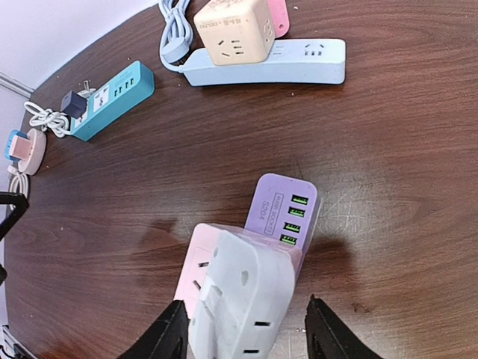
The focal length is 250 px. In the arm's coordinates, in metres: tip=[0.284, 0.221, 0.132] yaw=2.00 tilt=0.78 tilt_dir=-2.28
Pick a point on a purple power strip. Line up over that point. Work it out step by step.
Purple power strip: pixel (287, 206)
Going straight down, the gripper lands at: (246, 313)
Offset right in the picture: about -0.003 m
Offset up in the picture: about 0.059 m
Picture right, in the arm's axes = (cos(yaw), sin(yaw)) = (cos(2.00), sin(2.00)) = (-0.416, 0.909)
Picture up, in the arm's axes = (-sin(yaw), cos(yaw)) = (-0.909, -0.416)
Move = offset right * picture right + offset up * picture up = -0.003 * (-0.416, 0.909) + 0.059 * (-0.909, -0.416) = (-0.052, -0.027) m
Target = tip + move = (0.284, 0.221) + (-0.052, -0.027) = (0.232, 0.194) m
Distance to move = sqrt((-0.052)^2 + (-0.027)^2) = 0.059 m
Lined up already (within 0.02 m)? 0.059 >= 0.02, so no
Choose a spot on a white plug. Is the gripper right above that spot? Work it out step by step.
White plug: pixel (243, 300)
Going straight down, the gripper lands at: (246, 313)
Offset right in the picture: about 0.001 m
Offset up in the picture: about 0.007 m
Picture right, in the arm's axes = (cos(yaw), sin(yaw)) = (cos(2.00), sin(2.00)) = (-0.416, 0.909)
Picture up, in the arm's axes = (-sin(yaw), cos(yaw)) = (-0.909, -0.416)
Move = offset right * picture right + offset up * picture up = 0.001 * (-0.416, 0.909) + 0.007 * (-0.909, -0.416) = (-0.007, -0.002) m
Target = tip + move = (0.284, 0.221) + (-0.007, -0.002) = (0.277, 0.219) m
Distance to move = sqrt((-0.007)^2 + (-0.002)^2) = 0.007 m
Lined up (within 0.02 m)? 0.007 < 0.02, so yes
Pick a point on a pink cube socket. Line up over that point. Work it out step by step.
Pink cube socket: pixel (196, 262)
Going straight down, the gripper lands at: (246, 313)
Offset right in the picture: about -0.044 m
Offset up in the picture: about 0.020 m
Picture right, in the arm's axes = (cos(yaw), sin(yaw)) = (cos(2.00), sin(2.00)) = (-0.416, 0.909)
Picture up, in the arm's axes = (-sin(yaw), cos(yaw)) = (-0.909, -0.416)
Move = offset right * picture right + offset up * picture up = -0.044 * (-0.416, 0.909) + 0.020 * (-0.909, -0.416) = (0.000, -0.048) m
Target = tip + move = (0.284, 0.221) + (0.000, -0.048) = (0.284, 0.173) m
Distance to move = sqrt(0.000^2 + (-0.048)^2) = 0.048 m
Lined up already (within 0.02 m)? 0.048 >= 0.02, so no
